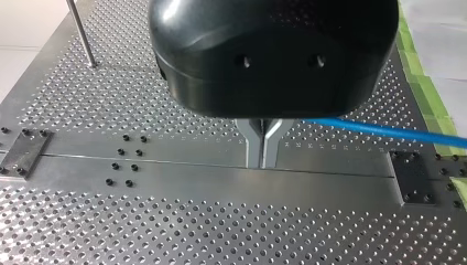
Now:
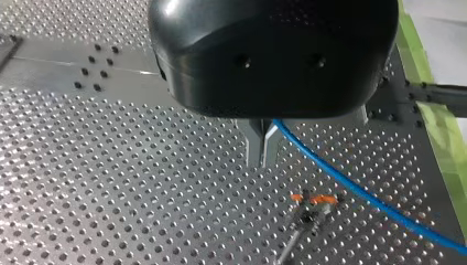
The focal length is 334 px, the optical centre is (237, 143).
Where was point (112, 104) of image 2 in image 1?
[145, 201]
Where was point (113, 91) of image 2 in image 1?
[145, 186]
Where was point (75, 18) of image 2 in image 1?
[101, 105]
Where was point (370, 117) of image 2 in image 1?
[406, 200]
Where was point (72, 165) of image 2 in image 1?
out of view
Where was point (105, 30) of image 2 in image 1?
[131, 117]
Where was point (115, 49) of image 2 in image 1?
[143, 138]
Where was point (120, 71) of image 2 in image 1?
[150, 162]
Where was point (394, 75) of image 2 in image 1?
[424, 147]
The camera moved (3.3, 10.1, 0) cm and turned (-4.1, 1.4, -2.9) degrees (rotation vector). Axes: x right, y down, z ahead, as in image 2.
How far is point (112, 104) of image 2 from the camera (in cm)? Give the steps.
Same point in image 1: (145, 201)
Lens distortion: small
Corrected for the turn = (145, 201) rotated by (4.1, -1.4, 2.9) degrees = (135, 172)
Parallax in y = 172 - 104 = 68 px
Pixels from centre = 172 - 143 = 29 px
Depth = (focal length * move down - pixels from centre * move ahead) / parallax = (334 * 10.1 - 29 * 0) / 68 = (3373.4 - 0) / 68 = 3373.4 / 68 = 49.6 cm
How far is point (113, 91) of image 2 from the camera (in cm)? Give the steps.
Same point in image 1: (145, 186)
Lens distortion: small
Corrected for the turn = (145, 186) rotated by (4.1, -1.4, 2.9) degrees = (135, 157)
Parallax in y = 157 - 91 = 66 px
Pixels from centre = 157 - 143 = 14 px
Depth = (focal length * move down - pixels from centre * move ahead) / parallax = (334 * 10.1 - 14 * 0) / 66 = (3373.4 - 0) / 66 = 3373.4 / 66 = 51.1 cm
